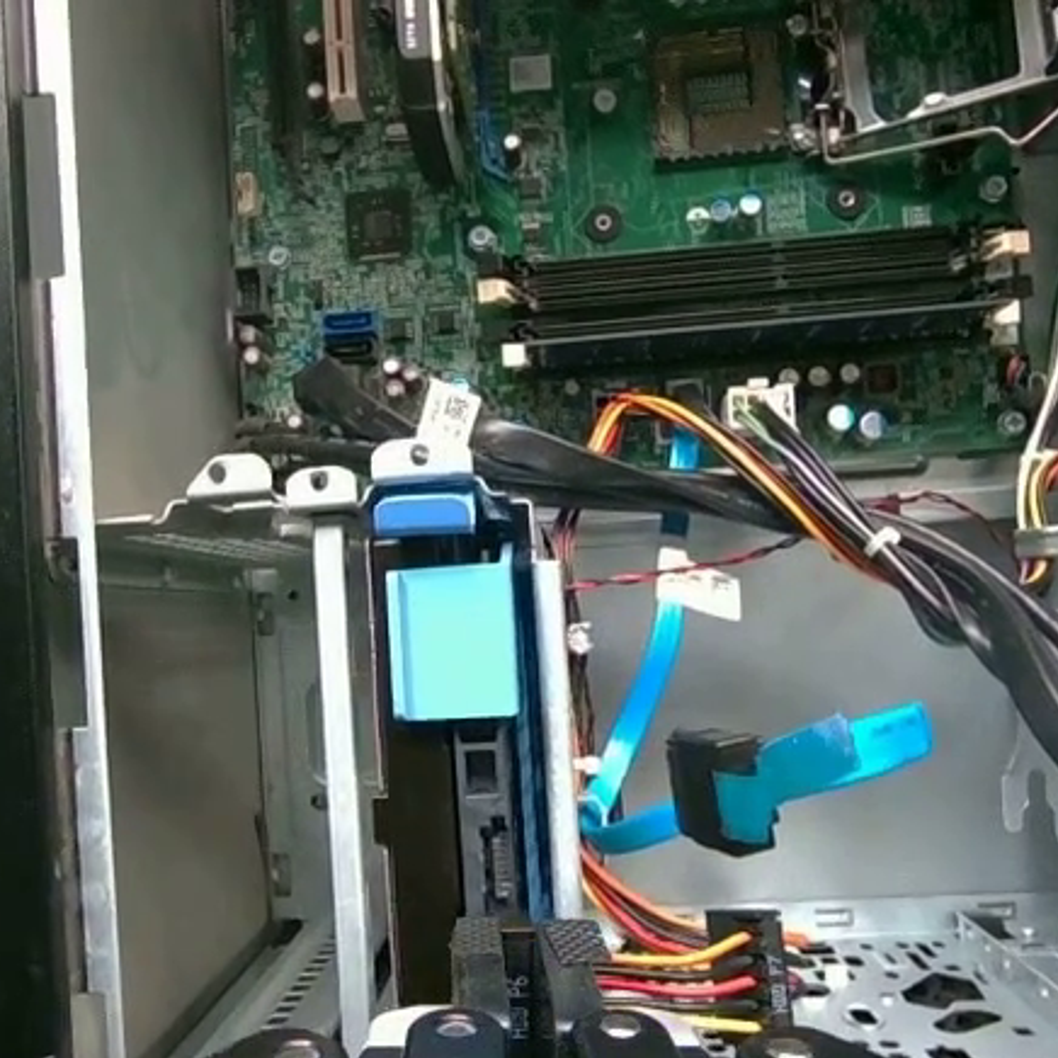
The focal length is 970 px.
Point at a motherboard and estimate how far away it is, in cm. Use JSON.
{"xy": [549, 205], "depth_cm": 30.8}
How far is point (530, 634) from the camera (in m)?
0.18
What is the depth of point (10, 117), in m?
0.16
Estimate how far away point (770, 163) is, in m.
0.30
